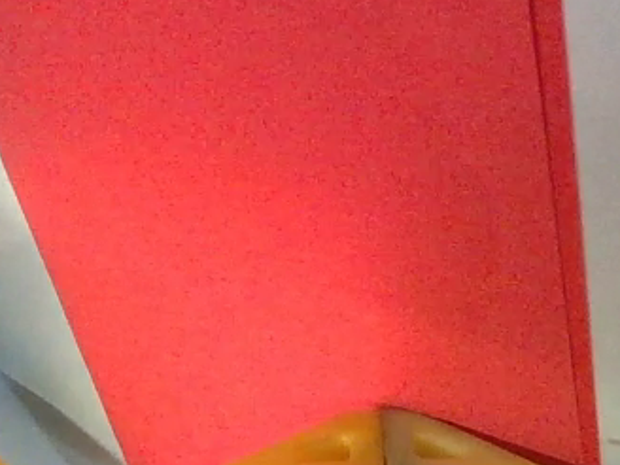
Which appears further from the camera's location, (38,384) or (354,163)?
(38,384)

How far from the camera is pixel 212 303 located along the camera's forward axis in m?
0.108

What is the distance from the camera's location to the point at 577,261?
0.065 metres

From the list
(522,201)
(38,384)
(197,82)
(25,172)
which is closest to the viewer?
(522,201)

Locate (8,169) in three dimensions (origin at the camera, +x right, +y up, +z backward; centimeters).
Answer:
(-5.2, 1.1, -13.3)

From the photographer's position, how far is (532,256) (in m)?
0.068

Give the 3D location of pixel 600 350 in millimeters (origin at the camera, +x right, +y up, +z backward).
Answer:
(27, -11, -68)

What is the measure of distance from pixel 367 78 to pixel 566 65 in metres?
0.021

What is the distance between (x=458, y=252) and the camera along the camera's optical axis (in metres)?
0.074

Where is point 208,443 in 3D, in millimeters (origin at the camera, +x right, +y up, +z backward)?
(-17, -35, -128)

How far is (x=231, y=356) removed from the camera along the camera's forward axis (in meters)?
0.112

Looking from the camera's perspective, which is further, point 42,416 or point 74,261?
point 42,416

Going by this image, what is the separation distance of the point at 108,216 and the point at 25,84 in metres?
0.024

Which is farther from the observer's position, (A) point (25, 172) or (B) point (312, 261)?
(A) point (25, 172)

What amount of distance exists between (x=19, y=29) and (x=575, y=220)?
0.086 metres

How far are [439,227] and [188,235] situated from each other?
0.140 ft

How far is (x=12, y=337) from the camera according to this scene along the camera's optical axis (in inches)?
6.63

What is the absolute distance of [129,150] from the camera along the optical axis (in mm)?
105

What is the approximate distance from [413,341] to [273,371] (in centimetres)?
2.8

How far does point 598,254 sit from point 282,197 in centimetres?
3.8

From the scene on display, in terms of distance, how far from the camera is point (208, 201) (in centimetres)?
9.8

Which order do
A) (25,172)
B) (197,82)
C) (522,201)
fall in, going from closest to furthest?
(522,201)
(197,82)
(25,172)

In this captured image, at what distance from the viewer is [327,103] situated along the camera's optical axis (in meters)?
0.077
